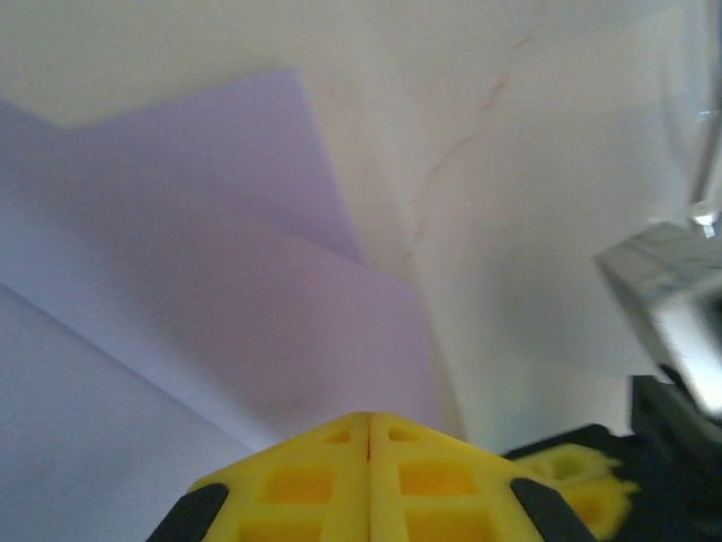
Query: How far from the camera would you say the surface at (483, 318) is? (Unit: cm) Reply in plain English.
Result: The surface at (483, 318) appears at a camera distance of 16.2 centimeters.
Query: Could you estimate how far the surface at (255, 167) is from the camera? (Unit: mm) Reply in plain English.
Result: The camera sees the surface at (255, 167) at a depth of 105 millimeters.
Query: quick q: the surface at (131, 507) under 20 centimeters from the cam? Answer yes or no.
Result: yes
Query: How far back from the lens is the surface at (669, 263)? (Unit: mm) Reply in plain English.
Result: Seen from the camera, the surface at (669, 263) lies at a depth of 109 millimeters.
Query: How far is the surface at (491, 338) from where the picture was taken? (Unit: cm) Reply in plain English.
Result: The surface at (491, 338) lies at roughly 16.5 centimeters from the camera.
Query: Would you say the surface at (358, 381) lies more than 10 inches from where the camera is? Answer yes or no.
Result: no
